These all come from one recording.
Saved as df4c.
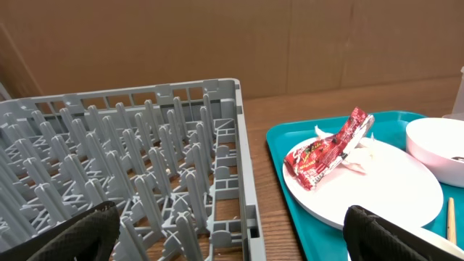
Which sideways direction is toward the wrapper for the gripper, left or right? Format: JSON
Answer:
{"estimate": "right"}
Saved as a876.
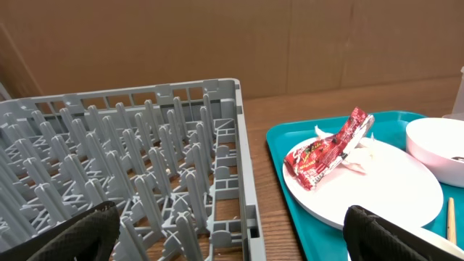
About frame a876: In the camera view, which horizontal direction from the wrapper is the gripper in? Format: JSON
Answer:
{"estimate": "left"}
